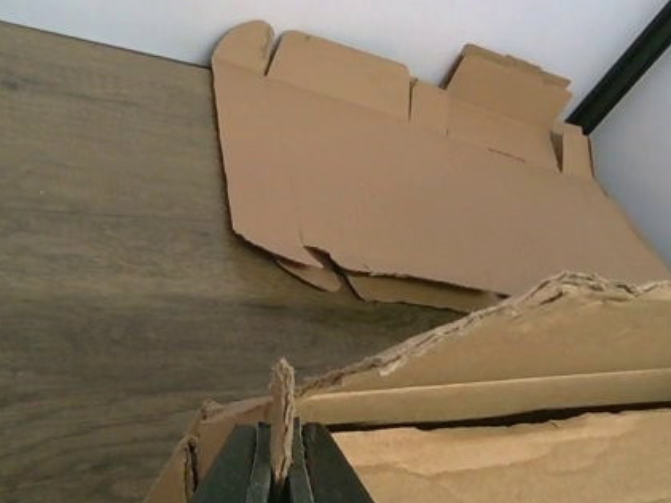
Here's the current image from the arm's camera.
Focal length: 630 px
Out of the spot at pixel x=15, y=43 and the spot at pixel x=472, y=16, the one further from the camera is the spot at pixel x=472, y=16.
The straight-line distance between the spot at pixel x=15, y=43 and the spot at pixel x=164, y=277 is 0.264 m.
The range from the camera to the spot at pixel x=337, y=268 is 0.474 m.
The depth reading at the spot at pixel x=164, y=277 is 0.392 m.
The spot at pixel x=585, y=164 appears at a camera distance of 0.870 m.
